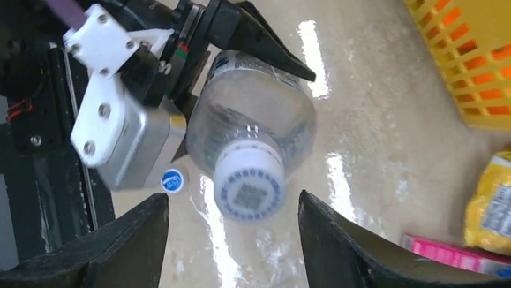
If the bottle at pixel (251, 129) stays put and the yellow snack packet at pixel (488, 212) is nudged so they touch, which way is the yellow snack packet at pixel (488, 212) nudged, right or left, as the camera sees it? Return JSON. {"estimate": "left"}
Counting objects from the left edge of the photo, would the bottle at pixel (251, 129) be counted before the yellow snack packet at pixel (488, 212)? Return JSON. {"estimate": "yes"}
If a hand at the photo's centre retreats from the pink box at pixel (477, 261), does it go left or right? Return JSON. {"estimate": "left"}
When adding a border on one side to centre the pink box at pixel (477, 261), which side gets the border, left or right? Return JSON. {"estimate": "right"}
